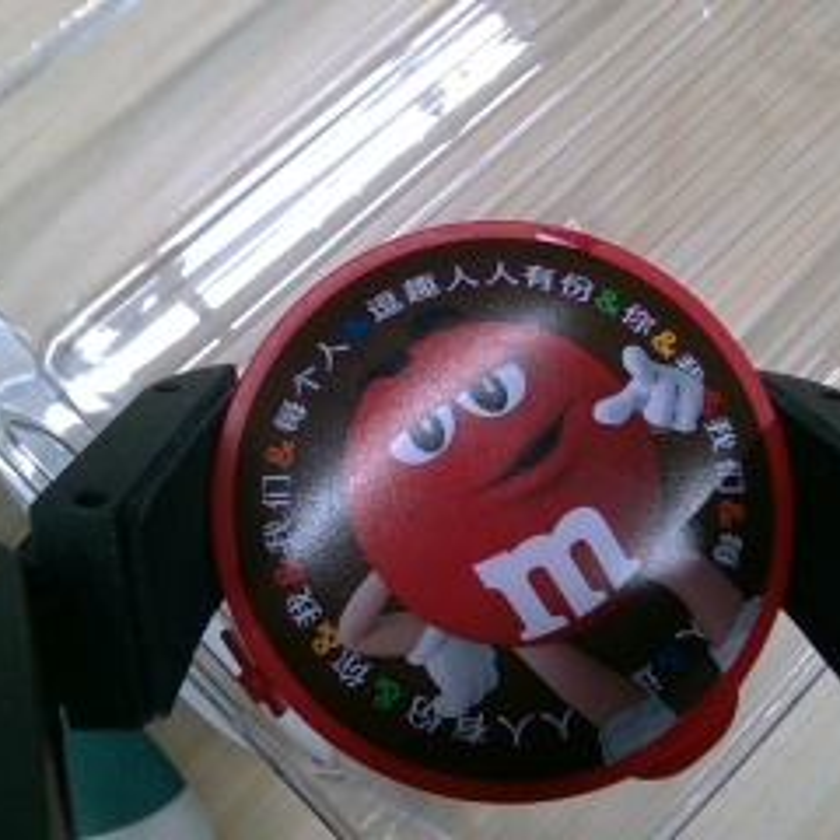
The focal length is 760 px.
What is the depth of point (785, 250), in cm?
21.4
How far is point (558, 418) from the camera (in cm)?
8.1
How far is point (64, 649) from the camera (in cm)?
7.1
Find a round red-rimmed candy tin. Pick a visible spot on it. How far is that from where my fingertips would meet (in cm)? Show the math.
Where the fingertips would meet: at (505, 434), depth: about 11.2 cm
Round red-rimmed candy tin: at (505, 516), depth: about 8.0 cm
Ahead = object depth - fingertip depth = 8.0 - 11.2 = -3.2 cm
Right of the fingertips: about -0.3 cm
Down from the fingertips: about 0.8 cm
Straight-line distance = sqrt(ahead^2 + right^2 + down^2) = sqrt((-3.2)^2 + (-0.3)^2 + 0.8^2) = 3.3 cm
